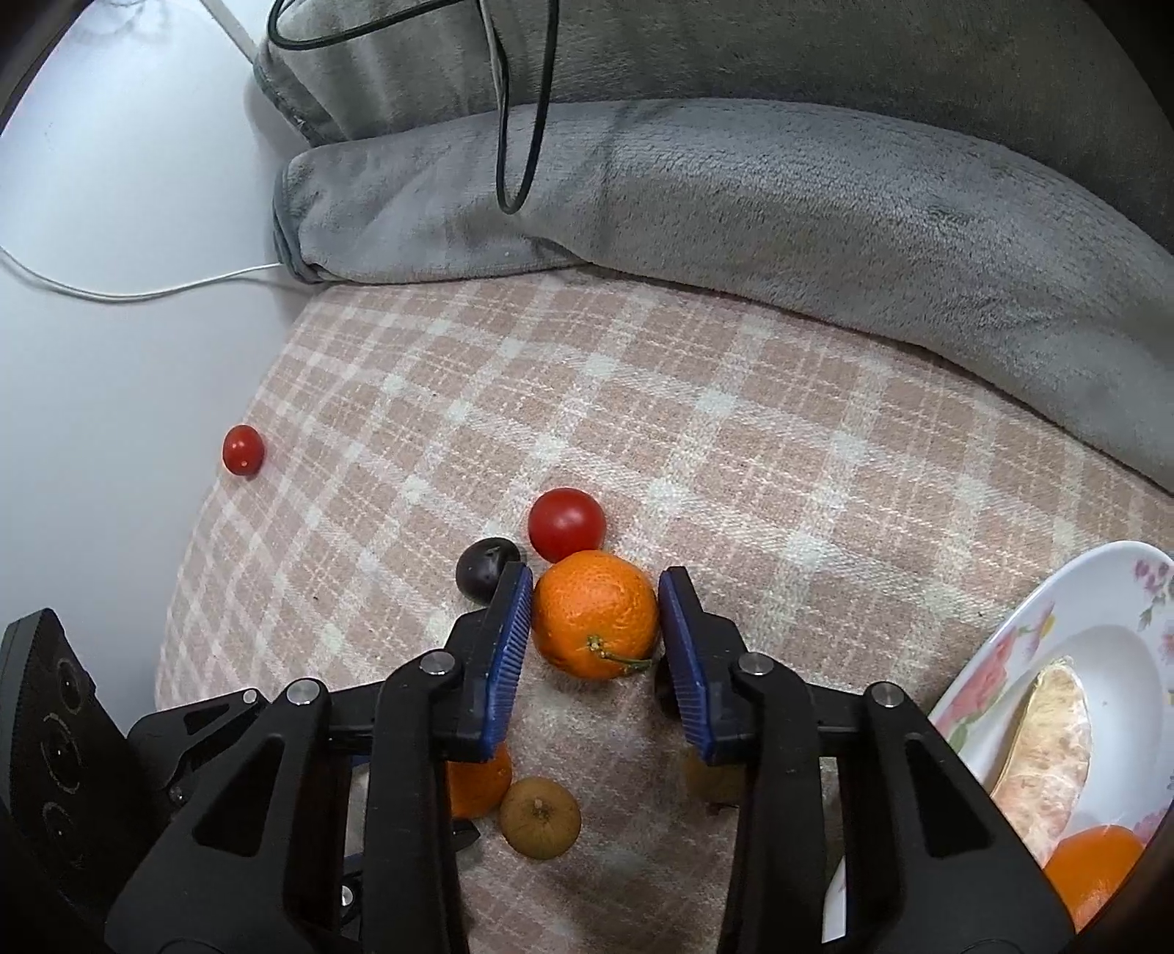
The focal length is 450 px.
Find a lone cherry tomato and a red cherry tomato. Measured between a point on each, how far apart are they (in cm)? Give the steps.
Lone cherry tomato: at (243, 449), depth ≈ 22.3 cm
Red cherry tomato: at (566, 523), depth ≈ 13.5 cm
Offset across the image ≈ 21.2 cm
Depth offset = 22.3 − 13.5 = 8.8 cm
Distance = √(offset across the image² + depth offset²) = √(21.2² + 8.8²) = 23.0 cm
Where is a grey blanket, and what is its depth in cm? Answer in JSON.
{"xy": [735, 191], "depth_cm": 12.7}
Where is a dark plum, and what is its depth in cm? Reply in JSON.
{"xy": [486, 566], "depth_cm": 14.2}
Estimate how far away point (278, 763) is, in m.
0.050
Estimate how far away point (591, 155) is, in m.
0.147
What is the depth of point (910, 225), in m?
0.100
